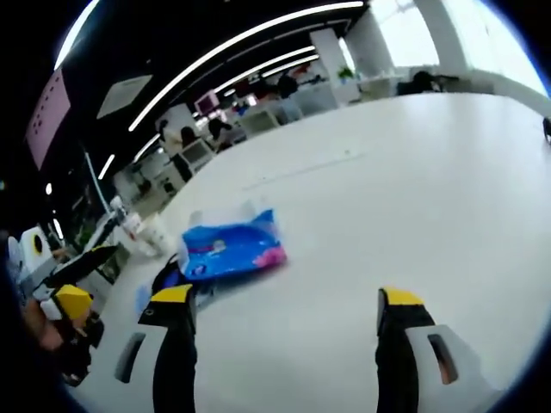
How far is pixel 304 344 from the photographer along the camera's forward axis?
0.127 m

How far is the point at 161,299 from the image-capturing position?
7.4 centimetres

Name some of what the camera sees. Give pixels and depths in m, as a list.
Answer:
- tissue pack [231, 250]: 0.220 m

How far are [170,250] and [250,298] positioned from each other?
27.6cm

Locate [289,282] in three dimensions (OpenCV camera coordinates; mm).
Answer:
(6, 78, 187)

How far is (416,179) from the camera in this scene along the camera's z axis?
0.721 ft

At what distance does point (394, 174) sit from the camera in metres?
0.251

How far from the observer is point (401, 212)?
0.632 ft

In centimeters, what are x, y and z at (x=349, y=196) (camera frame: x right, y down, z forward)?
(9.6, -2.0, 25.6)

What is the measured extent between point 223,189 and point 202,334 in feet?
1.293

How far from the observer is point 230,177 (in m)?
0.552

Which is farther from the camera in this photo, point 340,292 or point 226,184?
point 226,184

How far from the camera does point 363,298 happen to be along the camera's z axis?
0.459 ft

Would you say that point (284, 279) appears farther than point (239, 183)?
No

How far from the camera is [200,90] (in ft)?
14.436

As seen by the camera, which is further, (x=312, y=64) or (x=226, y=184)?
(x=312, y=64)

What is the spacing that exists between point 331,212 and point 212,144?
2775mm

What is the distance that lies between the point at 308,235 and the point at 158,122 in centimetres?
598.9
